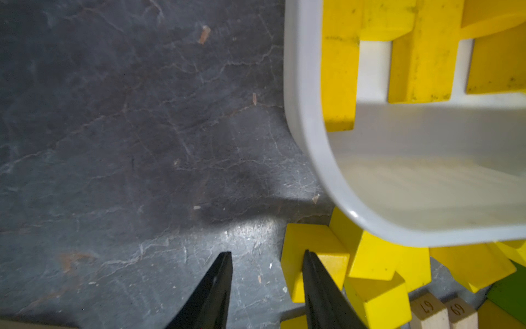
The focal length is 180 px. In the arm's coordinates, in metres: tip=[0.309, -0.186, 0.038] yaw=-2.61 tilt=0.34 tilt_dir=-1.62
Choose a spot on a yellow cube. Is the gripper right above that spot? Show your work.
Yellow cube: at (310, 244)
Spot straight below the gripper: (257, 234)
Error right in the image: about 0.028 m
Error up in the image: about 0.004 m
Image right, in the arm's axes = (cos(yaw), sin(yaw)) = (cos(-2.61), sin(-2.61)) = (-0.862, -0.507)
Image up, in the arm's axes = (-sin(yaw), cos(yaw)) = (0.507, -0.862)
Move = error right * image right + error up * image up = 0.028 * (-0.862, -0.507) + 0.004 * (0.507, -0.862) = (-0.022, -0.018) m
New position = tip + move = (0.309, -0.186) + (-0.022, -0.018) = (0.287, -0.204) m
Distance to move = sqrt((-0.022)^2 + (-0.018)^2) = 0.028 m
Lined up (within 0.02 m)? 0.028 >= 0.02, so no
